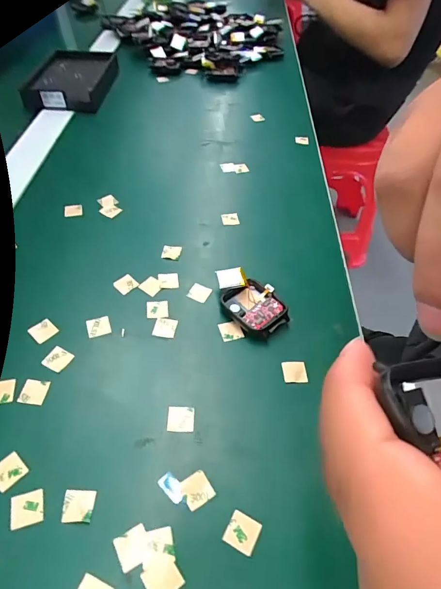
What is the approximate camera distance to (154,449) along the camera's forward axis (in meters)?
0.215

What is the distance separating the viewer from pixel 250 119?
18.66 inches

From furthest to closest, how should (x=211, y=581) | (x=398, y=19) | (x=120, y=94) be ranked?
(x=398, y=19) > (x=120, y=94) > (x=211, y=581)

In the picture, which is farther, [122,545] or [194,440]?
[194,440]

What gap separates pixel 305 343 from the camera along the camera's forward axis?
0.268 metres

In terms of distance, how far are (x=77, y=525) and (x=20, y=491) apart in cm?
3.7

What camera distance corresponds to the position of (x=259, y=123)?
468 mm

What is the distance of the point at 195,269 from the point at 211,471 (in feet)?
0.508

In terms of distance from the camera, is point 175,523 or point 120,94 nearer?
point 175,523

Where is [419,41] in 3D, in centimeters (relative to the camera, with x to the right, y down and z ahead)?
(41.5, -52.4, 78.1)

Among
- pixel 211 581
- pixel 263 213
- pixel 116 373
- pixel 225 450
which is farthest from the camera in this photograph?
pixel 263 213

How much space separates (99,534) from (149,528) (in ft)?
0.080

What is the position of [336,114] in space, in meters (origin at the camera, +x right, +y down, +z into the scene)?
(0.283, -0.439, 0.916)

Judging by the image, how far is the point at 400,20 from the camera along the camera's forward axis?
71.5 cm

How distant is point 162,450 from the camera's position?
8.47 inches

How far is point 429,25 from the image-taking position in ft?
2.483

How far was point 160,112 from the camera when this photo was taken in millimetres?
470

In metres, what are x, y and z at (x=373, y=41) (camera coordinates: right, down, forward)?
(0.304, -0.501, 0.747)

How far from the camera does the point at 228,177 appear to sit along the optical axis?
39.4 centimetres

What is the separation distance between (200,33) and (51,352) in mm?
602

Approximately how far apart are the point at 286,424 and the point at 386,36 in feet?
2.709

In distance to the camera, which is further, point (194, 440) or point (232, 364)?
point (232, 364)

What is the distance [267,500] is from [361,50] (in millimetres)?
877
